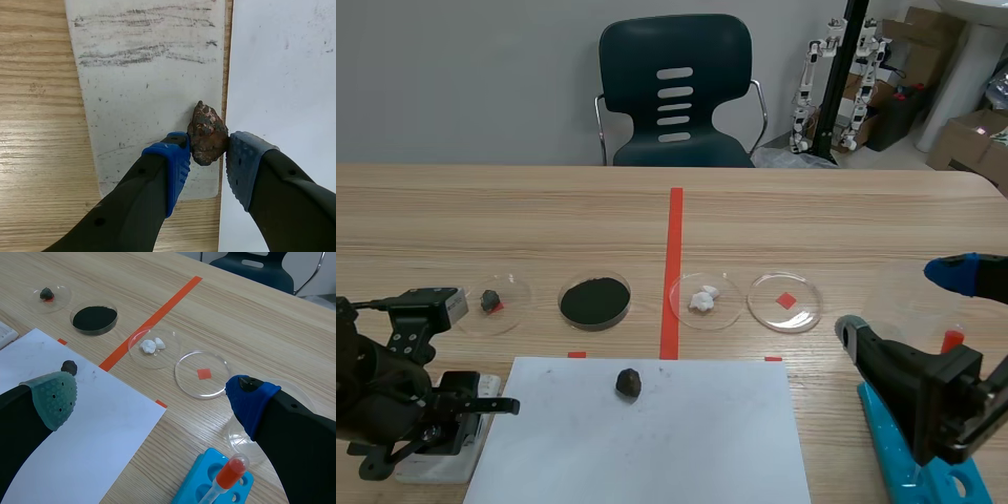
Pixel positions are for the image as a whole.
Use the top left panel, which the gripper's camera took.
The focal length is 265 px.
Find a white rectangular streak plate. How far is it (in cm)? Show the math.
Pixel: (148, 107)
Edge pixels: (82, 91), (222, 86)
Apparent size = sqrt((222 - 82)**2 + (91 - 86)**2) = 140 px
Real size ~ 5.9 cm
Distance from the camera = focal length * real size / apparent size = 265 * 5.9 / 140 = 11.2 cm
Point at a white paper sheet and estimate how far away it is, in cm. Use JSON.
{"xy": [317, 82], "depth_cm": 12.5}
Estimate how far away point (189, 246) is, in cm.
17.3
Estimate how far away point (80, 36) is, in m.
0.10
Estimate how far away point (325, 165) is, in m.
0.15
